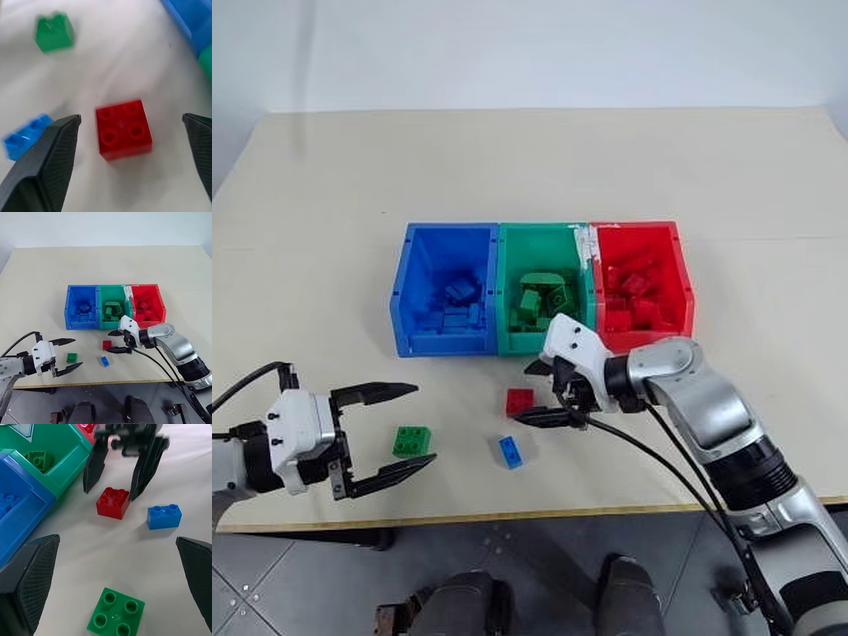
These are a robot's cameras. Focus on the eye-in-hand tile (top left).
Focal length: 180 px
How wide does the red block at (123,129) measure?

1.2 in

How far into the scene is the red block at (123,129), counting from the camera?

4.3 in

